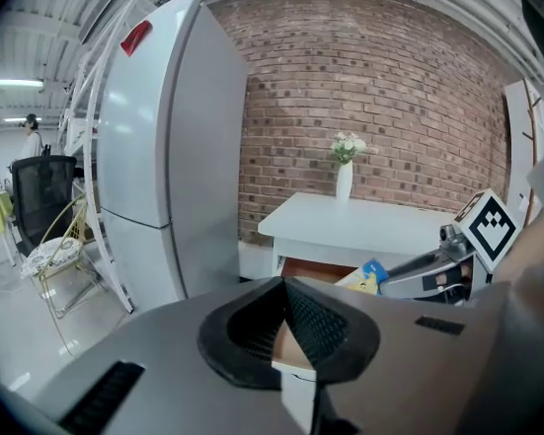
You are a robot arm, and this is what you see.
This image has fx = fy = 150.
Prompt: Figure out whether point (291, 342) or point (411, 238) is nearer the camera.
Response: Point (411, 238)

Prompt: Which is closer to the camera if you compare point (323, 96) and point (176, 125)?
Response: Point (176, 125)

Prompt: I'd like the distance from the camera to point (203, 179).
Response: About 57.3 cm

